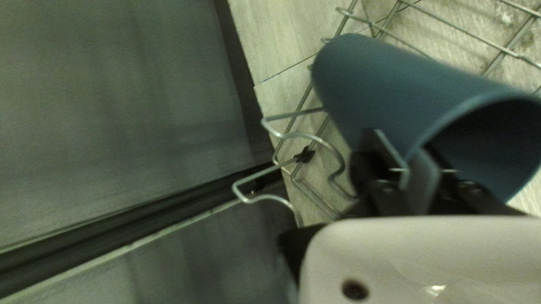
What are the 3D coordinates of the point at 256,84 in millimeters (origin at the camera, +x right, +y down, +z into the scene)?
(-15, -84, 379)

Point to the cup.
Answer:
(401, 85)

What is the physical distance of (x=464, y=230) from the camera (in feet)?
0.253

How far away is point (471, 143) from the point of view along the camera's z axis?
174 millimetres

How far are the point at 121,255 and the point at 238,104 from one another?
22.2cm

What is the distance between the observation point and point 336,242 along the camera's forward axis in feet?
0.248

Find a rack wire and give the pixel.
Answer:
(342,163)

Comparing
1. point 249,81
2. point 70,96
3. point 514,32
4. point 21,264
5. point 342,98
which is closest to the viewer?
point 342,98

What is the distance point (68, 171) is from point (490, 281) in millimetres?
331

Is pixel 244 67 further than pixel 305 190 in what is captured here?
Yes

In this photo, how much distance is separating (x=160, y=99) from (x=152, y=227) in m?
0.150

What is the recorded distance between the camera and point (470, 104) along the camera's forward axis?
4.70 inches

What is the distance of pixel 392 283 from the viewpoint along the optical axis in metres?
0.065

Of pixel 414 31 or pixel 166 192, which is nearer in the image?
pixel 414 31

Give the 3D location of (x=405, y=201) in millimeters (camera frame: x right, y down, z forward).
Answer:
(49, 18, 109)

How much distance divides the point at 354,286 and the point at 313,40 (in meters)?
0.291

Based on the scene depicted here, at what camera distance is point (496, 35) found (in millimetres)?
221

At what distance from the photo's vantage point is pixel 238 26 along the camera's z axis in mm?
381

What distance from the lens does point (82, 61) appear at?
12.79 inches
